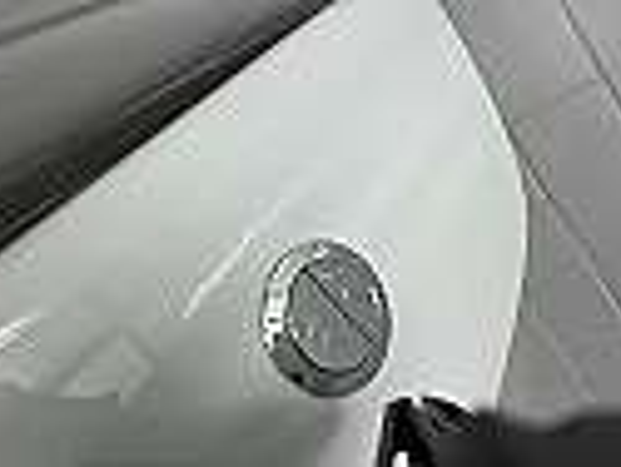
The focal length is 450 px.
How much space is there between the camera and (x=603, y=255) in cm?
38.8

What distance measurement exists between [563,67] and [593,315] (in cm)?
24.7

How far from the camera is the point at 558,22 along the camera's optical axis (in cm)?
31.6

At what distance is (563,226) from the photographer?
39.4cm

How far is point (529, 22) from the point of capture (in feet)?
1.076

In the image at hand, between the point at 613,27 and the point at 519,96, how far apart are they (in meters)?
0.077

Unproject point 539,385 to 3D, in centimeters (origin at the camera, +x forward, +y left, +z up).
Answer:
(52.5, -27.9, -18.5)

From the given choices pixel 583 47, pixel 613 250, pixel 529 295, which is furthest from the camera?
pixel 529 295

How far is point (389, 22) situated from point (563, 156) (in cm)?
19.7

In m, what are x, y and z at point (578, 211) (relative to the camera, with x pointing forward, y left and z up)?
(0.380, -0.235, 0.020)

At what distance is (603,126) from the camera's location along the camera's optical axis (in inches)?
13.13

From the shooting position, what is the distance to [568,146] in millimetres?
356

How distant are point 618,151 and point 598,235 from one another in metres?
0.082

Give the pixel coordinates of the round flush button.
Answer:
(325,320)

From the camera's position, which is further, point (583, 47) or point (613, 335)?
point (613, 335)

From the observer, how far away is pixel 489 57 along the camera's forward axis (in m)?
0.357

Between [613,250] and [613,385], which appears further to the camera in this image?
[613,385]

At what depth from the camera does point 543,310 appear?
1.506 ft
